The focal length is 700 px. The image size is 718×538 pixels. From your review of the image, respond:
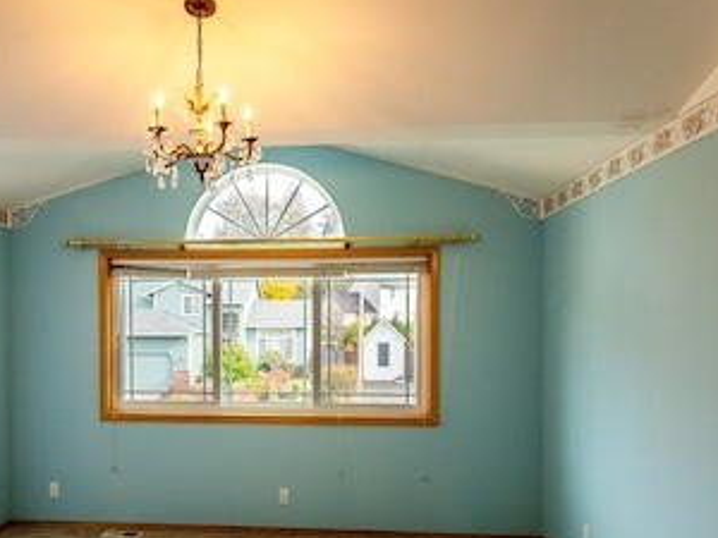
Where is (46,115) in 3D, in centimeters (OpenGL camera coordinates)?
(-144, 69, -318)

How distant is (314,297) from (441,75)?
2.40 metres

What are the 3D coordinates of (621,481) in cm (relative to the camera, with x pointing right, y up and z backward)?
(132, -111, -362)

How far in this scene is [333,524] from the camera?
4792 millimetres

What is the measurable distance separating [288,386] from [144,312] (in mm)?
1211

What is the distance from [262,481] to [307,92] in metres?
2.88

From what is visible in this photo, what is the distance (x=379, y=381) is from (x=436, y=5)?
295 centimetres

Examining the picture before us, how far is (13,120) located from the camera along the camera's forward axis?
126 inches

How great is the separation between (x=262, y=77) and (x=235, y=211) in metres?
2.18

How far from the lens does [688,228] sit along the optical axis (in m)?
3.11

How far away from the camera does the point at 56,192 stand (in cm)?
495

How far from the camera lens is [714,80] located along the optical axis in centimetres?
296

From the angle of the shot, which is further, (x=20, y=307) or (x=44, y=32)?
(x=20, y=307)

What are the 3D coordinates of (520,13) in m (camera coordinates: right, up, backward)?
(0.54, 0.87, -2.69)

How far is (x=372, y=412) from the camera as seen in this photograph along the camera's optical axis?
16.2 feet

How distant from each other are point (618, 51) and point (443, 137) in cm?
86

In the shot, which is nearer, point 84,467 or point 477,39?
point 477,39

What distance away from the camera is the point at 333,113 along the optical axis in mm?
3288

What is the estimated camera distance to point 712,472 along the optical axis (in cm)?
279

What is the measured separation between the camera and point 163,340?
16.7ft

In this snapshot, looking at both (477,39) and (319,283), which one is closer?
(477,39)
